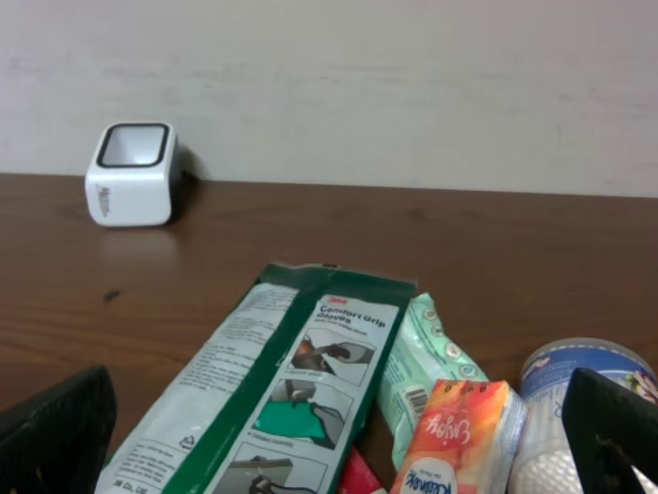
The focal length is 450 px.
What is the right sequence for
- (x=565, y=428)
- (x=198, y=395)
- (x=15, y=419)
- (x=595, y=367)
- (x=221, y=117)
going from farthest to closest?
(x=221, y=117) → (x=198, y=395) → (x=595, y=367) → (x=565, y=428) → (x=15, y=419)

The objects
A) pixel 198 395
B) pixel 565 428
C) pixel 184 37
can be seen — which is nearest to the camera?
pixel 565 428

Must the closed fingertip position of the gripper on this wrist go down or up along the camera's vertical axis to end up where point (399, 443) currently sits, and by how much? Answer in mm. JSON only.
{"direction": "down", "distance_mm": 82}

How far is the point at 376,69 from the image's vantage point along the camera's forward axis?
54.4 cm

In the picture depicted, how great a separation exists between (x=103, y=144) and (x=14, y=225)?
0.440 ft

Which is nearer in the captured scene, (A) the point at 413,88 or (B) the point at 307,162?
(A) the point at 413,88

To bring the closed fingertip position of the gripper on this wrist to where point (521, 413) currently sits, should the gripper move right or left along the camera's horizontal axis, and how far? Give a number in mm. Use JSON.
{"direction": "right", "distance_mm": 99}

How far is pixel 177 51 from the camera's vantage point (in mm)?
547

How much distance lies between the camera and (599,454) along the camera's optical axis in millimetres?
84

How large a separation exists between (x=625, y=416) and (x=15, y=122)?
0.743 metres

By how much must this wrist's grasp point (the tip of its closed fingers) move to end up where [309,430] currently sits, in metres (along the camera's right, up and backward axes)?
(-0.012, -0.068, -0.154)

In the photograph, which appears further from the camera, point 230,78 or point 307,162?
point 307,162

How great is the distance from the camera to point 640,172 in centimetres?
58.9

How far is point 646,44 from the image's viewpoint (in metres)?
0.510

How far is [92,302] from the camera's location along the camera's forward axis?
15.27 inches

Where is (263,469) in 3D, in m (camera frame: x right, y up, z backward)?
(-0.034, -0.116, -0.232)

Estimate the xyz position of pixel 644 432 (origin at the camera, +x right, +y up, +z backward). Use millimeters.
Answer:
(52, -31, -72)

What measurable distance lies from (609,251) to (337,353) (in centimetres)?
35.7

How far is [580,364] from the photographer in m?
0.237

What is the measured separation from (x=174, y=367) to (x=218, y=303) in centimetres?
7.6

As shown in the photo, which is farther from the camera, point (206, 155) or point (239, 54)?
point (206, 155)

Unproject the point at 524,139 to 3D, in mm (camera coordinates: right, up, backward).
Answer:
(256, 141, -576)

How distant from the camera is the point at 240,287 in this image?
412 mm

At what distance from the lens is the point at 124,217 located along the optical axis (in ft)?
1.640

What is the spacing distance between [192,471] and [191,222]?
1.069ft

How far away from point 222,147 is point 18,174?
0.964ft

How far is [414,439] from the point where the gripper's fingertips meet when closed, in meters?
0.173
